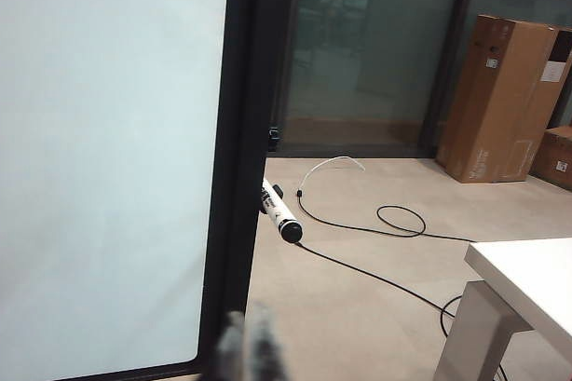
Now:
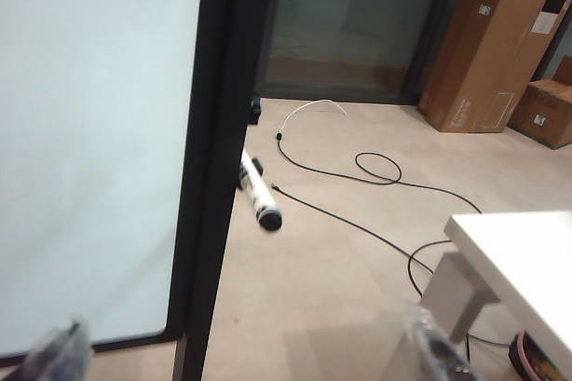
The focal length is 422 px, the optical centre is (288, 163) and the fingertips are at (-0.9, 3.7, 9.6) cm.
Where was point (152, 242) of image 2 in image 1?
[181, 267]
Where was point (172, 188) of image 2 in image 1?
[201, 211]
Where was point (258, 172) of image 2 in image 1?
[278, 196]
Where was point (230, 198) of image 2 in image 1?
[254, 218]
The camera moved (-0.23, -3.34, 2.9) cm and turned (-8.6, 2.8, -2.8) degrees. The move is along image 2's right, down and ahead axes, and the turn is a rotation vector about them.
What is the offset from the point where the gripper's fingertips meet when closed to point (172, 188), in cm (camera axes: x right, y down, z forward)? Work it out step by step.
In image 1: (201, 211)
Lens distortion: small
With the camera's turn undone = (201, 211) rotated by (8.6, -2.8, 2.8) degrees = (179, 143)
Disparity in y = 143 - 188 = -45 px
Pixels from centre = 143 - 163 = -20 px
Depth = (focal length * move down - pixels from centre * move ahead) / disparity = (422 * (-3.34) - (-20) * 2.9) / (-45) = (-1409.48 - (-58)) / (-45) = -1351.48 / (-45) = 30.0 cm
Right of the camera = (x - centre x) * depth / focal length = (172 - 288) * 30.0 / 422 = -8.2 cm
Down from the camera = (y - centre y) * depth / focal length = (188 - 163) * 30.0 / 422 = 1.8 cm
Offset = (right, down, depth) - fingertips = (-8.2, 1.8, 30.0) - (-0.9, 3.7, 9.6) = (-7.3, -1.9, 20.4) cm
Between the fingers? no
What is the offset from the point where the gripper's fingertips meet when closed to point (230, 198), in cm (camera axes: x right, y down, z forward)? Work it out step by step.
In image 1: (254, 218)
Lens distortion: small
With the camera's turn undone = (254, 218) rotated by (8.6, -2.8, 2.8) degrees = (232, 152)
Disparity in y = 152 - 198 = -46 px
Pixels from centre = 152 - 163 = -11 px
Depth = (focal length * move down - pixels from centre * move ahead) / disparity = (422 * (-3.34) - (-11) * 2.9) / (-46) = (-1409.48 - (-31.9)) / (-46) = -1377.58 / (-46) = 29.9 cm
Right of the camera = (x - centre x) * depth / focal length = (230 - 288) * 29.9 / 422 = -4.1 cm
Down from the camera = (y - centre y) * depth / focal length = (198 - 163) * 29.9 / 422 = 2.5 cm
Offset = (right, down, depth) - fingertips = (-4.1, 2.5, 29.9) - (-0.9, 3.7, 9.6) = (-3.2, -1.2, 20.3) cm
Between the fingers? no
